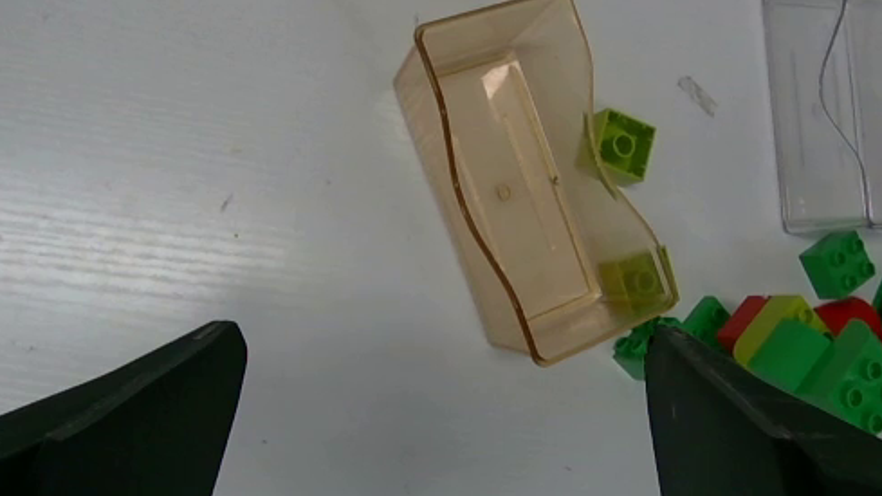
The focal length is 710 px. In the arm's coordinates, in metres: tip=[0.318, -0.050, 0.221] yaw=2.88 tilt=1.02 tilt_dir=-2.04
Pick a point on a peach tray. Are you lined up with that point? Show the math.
Peach tray: pixel (504, 166)
Spot straight below the gripper: (311, 336)
Offset right in the picture: about 0.100 m
Offset up in the picture: about 0.091 m
Picture right, in the arm's axes = (cos(yaw), sin(yaw)) = (cos(2.88), sin(2.88)) = (-0.966, 0.259)
Picture up, in the arm's axes = (-sin(yaw), cos(yaw)) = (-0.259, -0.966)
Move = offset right * picture right + offset up * picture up = 0.100 * (-0.966, 0.259) + 0.091 * (-0.259, -0.966) = (-0.120, -0.062) m
Goal = tip + move = (0.318, -0.050) + (-0.120, -0.062) = (0.198, -0.112) m
Distance to move = sqrt((-0.120)^2 + (-0.062)^2) = 0.135 m
Lined up (within 0.02 m)? 0.135 >= 0.02, so no
